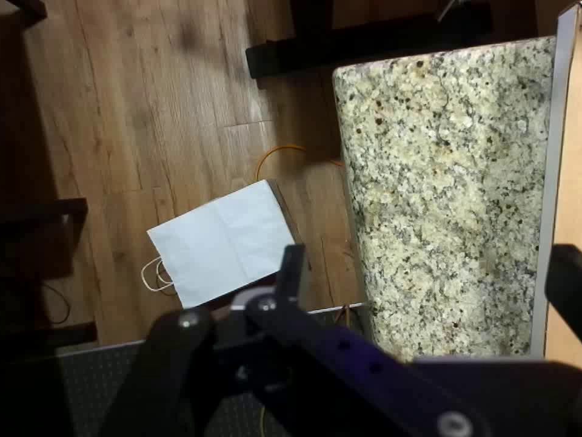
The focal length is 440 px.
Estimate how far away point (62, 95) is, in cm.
126.9
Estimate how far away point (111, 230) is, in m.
1.308
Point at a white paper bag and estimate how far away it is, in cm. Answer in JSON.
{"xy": [224, 243], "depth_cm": 120.5}
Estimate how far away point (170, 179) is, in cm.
130.4
